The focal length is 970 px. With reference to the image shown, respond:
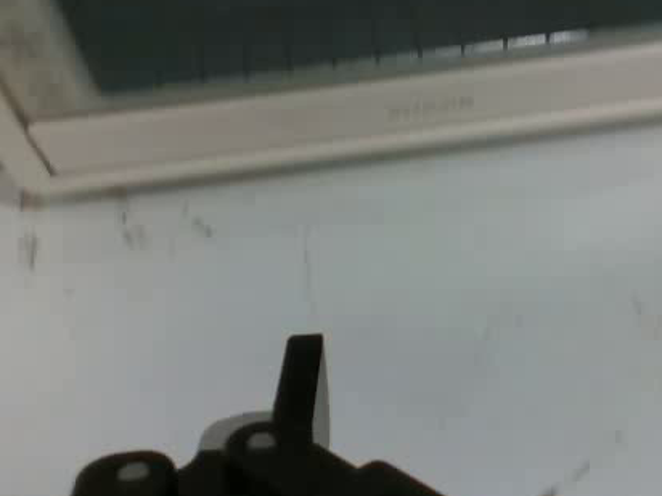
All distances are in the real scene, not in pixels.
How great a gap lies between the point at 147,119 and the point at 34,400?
15.0 centimetres

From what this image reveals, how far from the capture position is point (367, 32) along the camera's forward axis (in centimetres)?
54.5

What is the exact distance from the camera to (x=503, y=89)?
49.6 centimetres

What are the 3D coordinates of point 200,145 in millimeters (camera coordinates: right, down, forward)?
(-67, -53, 500)

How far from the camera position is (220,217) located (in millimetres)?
535

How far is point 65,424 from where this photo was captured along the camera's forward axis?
19.17 inches

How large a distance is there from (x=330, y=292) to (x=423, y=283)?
4.9 cm

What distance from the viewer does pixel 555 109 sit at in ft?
1.69

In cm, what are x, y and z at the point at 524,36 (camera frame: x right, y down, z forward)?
(10.8, -11.9, 53.8)

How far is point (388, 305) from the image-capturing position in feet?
1.65

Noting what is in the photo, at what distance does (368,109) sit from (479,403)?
159 mm

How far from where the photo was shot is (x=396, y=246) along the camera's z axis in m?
0.52

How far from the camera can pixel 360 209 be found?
0.53m

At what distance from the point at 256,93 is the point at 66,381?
0.17 meters

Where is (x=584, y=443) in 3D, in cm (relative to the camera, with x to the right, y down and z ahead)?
(12.1, 9.4, 46.2)

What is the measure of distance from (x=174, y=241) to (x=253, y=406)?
0.11 metres

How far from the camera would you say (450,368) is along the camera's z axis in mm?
485

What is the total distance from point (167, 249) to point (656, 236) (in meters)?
0.26
